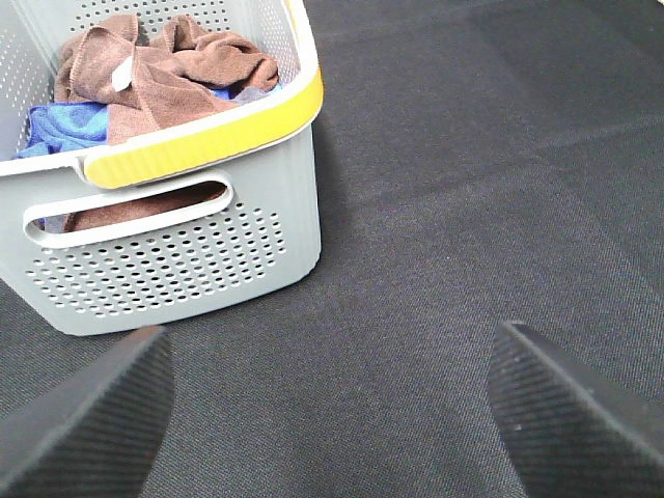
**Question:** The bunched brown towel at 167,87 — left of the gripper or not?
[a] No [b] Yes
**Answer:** [b]

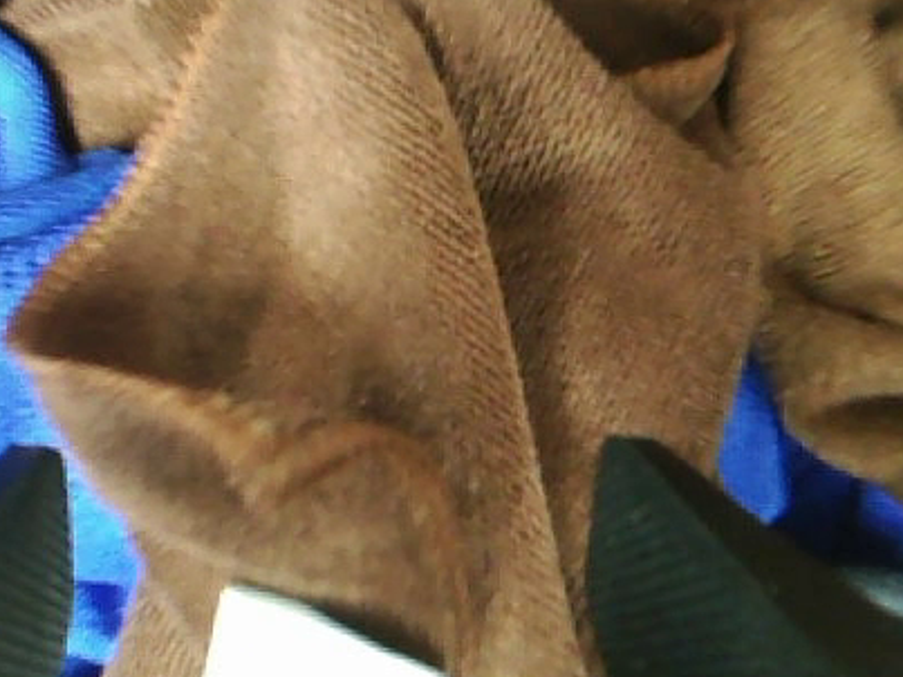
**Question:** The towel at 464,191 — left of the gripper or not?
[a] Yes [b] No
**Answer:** [b]

